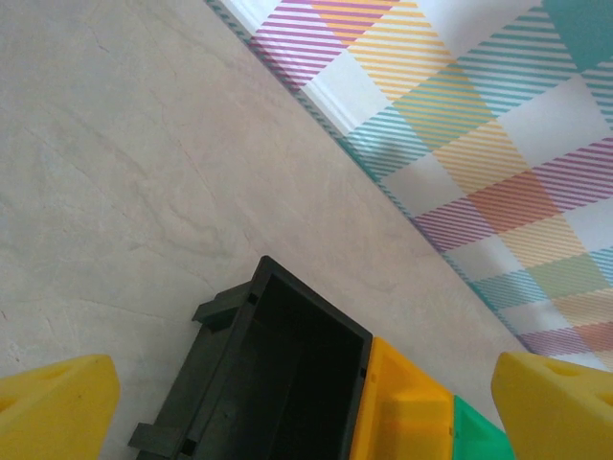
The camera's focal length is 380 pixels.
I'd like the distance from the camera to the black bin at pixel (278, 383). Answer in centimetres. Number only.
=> 32.4
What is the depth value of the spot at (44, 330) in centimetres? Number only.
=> 23.1
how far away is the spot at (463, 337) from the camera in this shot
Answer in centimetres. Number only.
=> 55.7
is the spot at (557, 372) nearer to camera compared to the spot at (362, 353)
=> yes
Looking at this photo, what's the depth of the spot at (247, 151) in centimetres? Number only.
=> 39.2
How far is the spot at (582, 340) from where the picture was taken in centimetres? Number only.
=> 67.3
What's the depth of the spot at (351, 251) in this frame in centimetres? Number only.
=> 45.2
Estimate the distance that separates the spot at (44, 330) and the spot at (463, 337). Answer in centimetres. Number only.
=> 52.6
